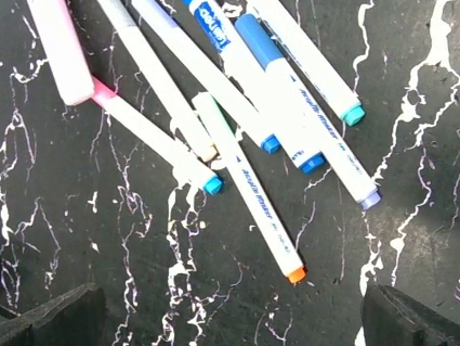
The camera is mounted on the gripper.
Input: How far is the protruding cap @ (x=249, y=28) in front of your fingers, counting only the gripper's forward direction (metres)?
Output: 0.162 m
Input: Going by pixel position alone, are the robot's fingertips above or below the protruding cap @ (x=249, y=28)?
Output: below
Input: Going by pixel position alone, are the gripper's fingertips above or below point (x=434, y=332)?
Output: above
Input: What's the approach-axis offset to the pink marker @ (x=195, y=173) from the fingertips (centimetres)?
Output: 13.2 cm
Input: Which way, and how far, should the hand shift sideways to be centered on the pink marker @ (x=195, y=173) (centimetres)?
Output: left 2.8 cm
